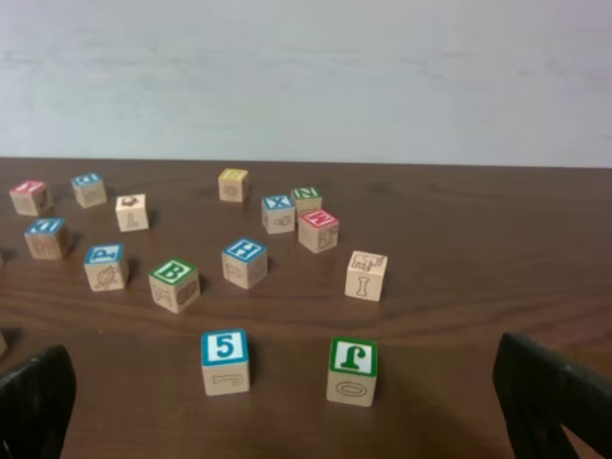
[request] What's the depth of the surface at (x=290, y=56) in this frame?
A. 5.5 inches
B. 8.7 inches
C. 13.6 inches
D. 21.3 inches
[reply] D. 21.3 inches
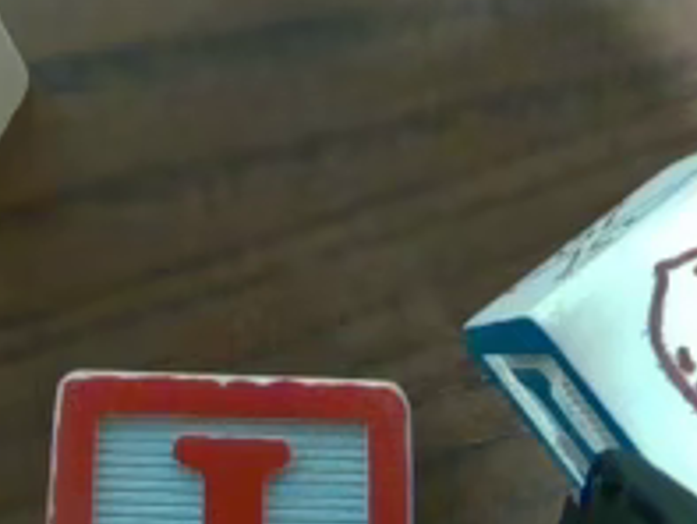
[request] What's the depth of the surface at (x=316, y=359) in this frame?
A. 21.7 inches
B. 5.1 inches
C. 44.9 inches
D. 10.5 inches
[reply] B. 5.1 inches
